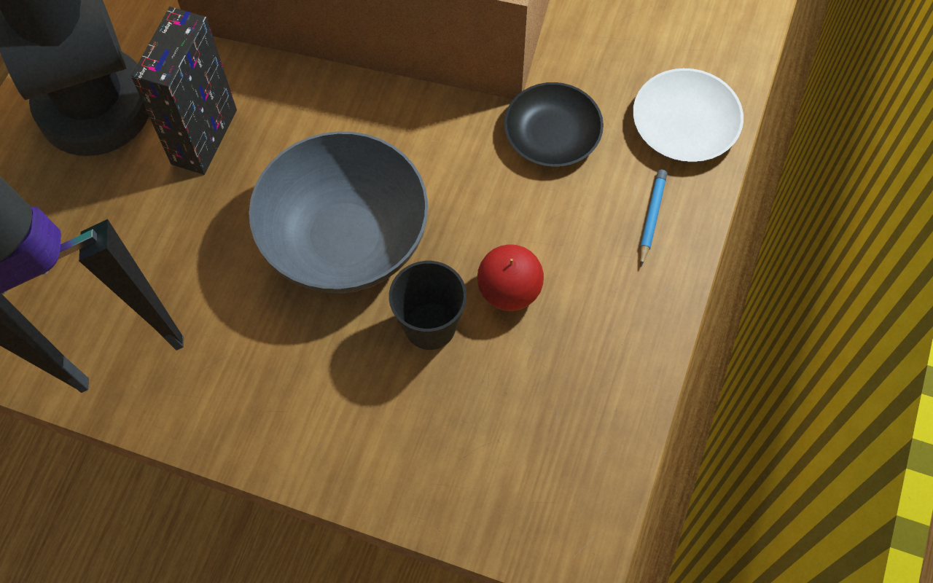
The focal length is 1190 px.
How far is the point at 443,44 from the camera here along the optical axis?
4.231 ft

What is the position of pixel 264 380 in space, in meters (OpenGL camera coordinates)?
(-0.205, -0.091, -1.211)

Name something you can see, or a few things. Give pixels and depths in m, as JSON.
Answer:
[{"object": "bowl", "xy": [688, 114], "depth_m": 1.335}]

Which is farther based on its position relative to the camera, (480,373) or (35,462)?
(35,462)

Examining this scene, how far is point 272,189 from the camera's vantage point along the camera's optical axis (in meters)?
1.261

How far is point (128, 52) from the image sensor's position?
1380 mm

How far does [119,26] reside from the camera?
1.396 metres

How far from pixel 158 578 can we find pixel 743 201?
1.309m

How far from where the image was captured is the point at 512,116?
1.323 metres

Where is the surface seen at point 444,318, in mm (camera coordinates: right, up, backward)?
(-23, -28, -1234)

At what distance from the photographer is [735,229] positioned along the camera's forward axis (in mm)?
2330

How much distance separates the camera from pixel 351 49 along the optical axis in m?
1.341

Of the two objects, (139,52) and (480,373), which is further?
(139,52)

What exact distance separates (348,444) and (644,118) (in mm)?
489

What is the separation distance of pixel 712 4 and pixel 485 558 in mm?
707

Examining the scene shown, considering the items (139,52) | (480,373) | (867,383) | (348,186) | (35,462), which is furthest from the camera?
(35,462)

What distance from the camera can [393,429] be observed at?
118.9 cm

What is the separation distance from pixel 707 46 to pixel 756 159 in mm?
1062
